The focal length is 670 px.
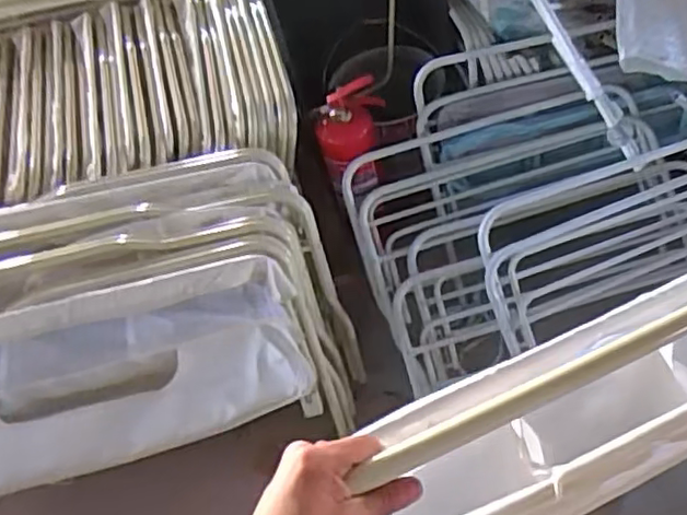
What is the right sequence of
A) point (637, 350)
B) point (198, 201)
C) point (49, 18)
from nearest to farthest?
point (637, 350) → point (198, 201) → point (49, 18)

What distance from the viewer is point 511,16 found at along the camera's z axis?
1446 millimetres

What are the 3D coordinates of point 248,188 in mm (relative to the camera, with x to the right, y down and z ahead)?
(-186, -146, 1432)

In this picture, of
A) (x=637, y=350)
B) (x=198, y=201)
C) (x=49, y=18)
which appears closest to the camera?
(x=637, y=350)

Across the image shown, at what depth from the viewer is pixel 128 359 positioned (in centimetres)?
126.3

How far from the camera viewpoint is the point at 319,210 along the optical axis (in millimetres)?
1690

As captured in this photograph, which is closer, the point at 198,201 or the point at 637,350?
the point at 637,350

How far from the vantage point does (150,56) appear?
6.016 ft

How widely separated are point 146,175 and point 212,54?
514 millimetres

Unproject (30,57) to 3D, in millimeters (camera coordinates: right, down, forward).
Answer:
(-849, -563, 2006)

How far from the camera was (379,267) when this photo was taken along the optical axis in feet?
4.94

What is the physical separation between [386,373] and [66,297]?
67.5cm

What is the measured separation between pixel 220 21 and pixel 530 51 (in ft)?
2.90

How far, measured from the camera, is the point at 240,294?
1286 millimetres

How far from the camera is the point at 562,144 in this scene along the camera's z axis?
1502 millimetres

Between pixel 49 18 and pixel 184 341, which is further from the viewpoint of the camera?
pixel 49 18

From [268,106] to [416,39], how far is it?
1.546 feet

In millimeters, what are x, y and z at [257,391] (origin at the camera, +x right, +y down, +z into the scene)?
(-142, 234, 1262)

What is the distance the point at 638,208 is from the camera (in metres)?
1.32

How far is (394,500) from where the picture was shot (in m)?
0.46

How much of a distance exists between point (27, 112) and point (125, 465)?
41.69 inches

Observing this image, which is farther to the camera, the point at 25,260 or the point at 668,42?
the point at 25,260

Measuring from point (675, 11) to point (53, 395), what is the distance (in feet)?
4.61
